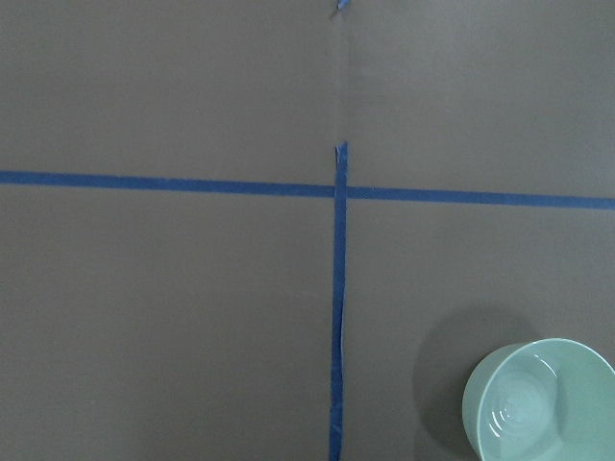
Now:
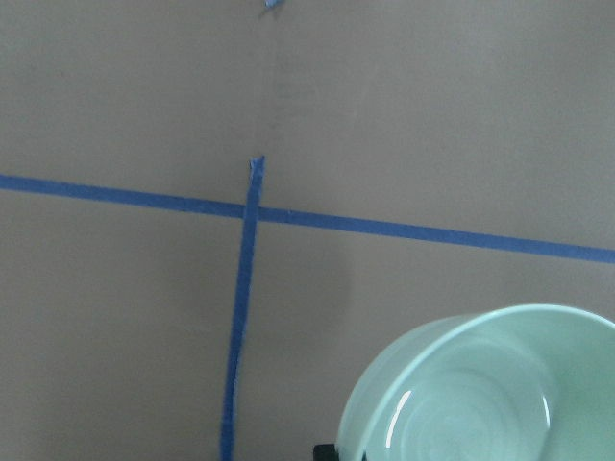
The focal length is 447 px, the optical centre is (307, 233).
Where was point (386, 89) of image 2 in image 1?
[444, 77]
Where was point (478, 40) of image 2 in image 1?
[516, 30]
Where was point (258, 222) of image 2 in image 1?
[347, 200]
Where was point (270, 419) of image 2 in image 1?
[372, 363]
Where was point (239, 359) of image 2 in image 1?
[343, 317]
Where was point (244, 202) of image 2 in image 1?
[333, 183]
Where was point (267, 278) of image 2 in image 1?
[359, 247]
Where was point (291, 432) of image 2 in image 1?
[390, 372]
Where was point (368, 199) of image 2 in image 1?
[436, 174]
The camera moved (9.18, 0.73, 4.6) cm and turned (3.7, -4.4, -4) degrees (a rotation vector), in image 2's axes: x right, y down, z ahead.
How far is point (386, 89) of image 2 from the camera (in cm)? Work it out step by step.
In image 1: (444, 77)
Lens distortion: small
Without the rotation = (444, 77) rotated by (-3.7, 4.4, 4) degrees = (489, 116)
Shift in x = 489 - 386 = 103 px
Pixels from centre = 489 - 307 = 182 px
Depth = (focal length * move right - pixels from centre * move ahead) / shift = (447 * 9.18 - 182 * 4.6) / 103 = (4103.46 - 837.2) / 103 = 3266.26 / 103 = 31.7 cm
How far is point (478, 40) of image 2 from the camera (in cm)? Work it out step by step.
In image 1: (516, 30)
Lens distortion: small
Without the rotation = (516, 30) rotated by (-3.7, 4.4, 4) degrees = (566, 73)
Shift in x = 566 - 478 = 88 px
Pixels from centre = 566 - 307 = 259 px
Depth = (focal length * move right - pixels from centre * move ahead) / shift = (447 * 9.18 - 259 * 4.6) / 88 = (4103.46 - 1191.4) / 88 = 2912.06 / 88 = 33.1 cm
